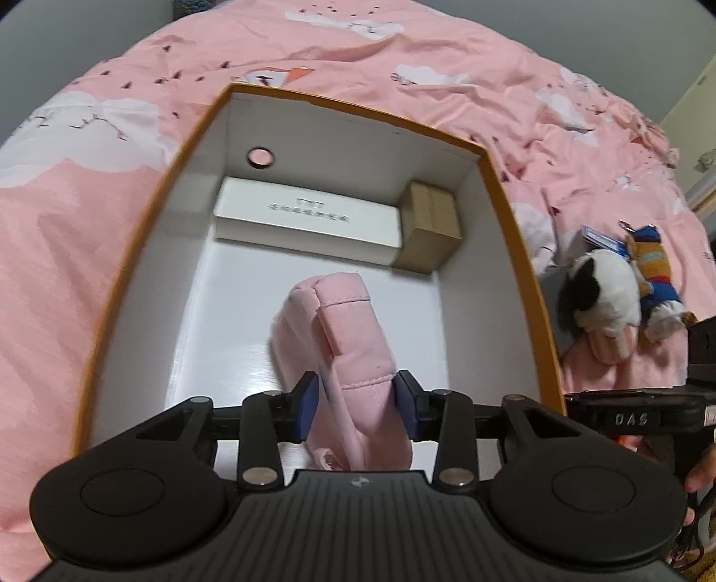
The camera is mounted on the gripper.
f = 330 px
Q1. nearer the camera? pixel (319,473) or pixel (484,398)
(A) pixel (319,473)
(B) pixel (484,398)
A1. (A) pixel (319,473)

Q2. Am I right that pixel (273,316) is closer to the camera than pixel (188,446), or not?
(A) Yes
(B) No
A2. (B) No

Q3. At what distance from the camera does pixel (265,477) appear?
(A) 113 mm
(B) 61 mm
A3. (B) 61 mm

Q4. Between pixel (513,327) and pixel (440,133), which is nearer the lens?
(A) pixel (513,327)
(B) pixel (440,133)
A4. (A) pixel (513,327)

